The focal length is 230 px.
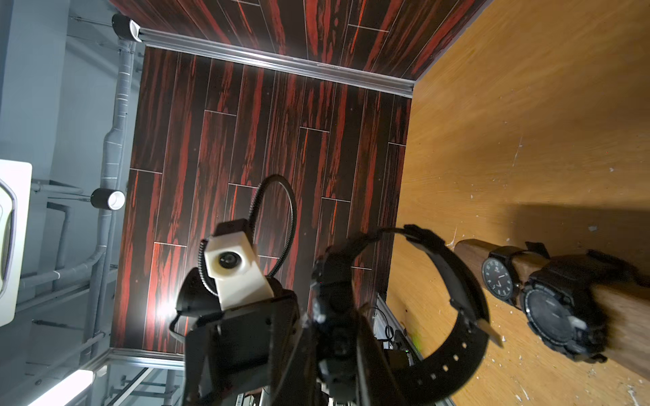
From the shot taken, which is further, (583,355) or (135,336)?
(135,336)

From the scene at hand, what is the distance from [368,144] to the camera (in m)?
0.85

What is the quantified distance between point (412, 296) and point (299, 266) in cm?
41.2

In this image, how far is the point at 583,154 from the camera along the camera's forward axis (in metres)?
0.25

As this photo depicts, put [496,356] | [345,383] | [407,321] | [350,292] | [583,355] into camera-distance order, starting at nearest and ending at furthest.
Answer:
[345,383] → [350,292] → [583,355] → [496,356] → [407,321]

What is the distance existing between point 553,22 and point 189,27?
859 mm

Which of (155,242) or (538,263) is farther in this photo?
(155,242)

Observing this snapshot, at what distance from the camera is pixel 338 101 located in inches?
33.02

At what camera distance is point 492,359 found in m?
0.34

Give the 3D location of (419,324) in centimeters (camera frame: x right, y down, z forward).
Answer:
(21.9, 27.6, 54.7)

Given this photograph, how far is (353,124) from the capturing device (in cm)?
84.6

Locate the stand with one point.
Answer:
[468,254]

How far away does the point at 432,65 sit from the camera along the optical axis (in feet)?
2.21

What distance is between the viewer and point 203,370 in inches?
6.99

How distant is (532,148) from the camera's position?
31.5 centimetres

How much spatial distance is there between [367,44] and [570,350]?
2.376 ft

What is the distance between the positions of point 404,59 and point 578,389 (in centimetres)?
76.4

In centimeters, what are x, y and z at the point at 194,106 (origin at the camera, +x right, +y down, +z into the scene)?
(-46.9, -30.9, 78.9)
